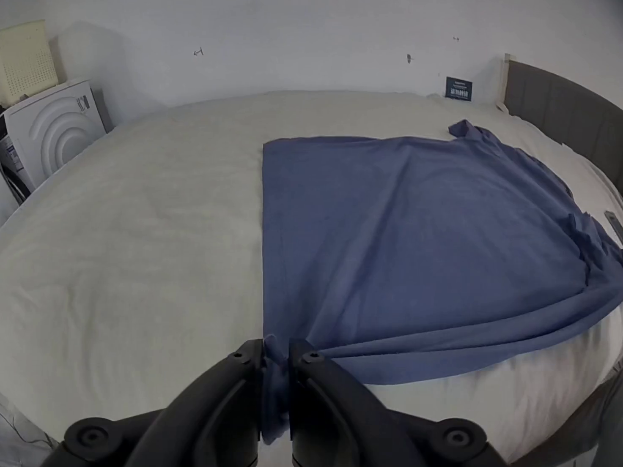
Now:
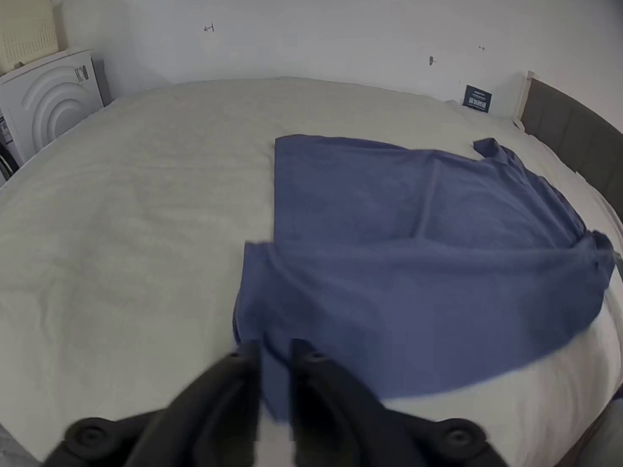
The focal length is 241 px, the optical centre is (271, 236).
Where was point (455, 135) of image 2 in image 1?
[431, 123]
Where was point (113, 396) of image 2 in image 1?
[133, 351]
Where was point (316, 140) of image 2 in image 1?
[298, 143]
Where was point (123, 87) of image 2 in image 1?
[123, 114]
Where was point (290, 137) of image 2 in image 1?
[276, 141]
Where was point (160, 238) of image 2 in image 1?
[171, 230]
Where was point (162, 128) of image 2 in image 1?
[164, 146]
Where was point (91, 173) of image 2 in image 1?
[105, 189]
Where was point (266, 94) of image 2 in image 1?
[255, 108]
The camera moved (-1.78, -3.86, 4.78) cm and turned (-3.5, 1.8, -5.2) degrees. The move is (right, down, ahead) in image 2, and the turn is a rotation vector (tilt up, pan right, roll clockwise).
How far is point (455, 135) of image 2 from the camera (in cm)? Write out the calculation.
Same point in image 1: (431, 123)
Lens distortion: too large to triangulate
Depth ≈ 43.9 cm
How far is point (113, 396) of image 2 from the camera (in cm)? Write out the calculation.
Same point in image 1: (133, 351)
Lens distortion: too large to triangulate
Depth ≈ 12.4 cm
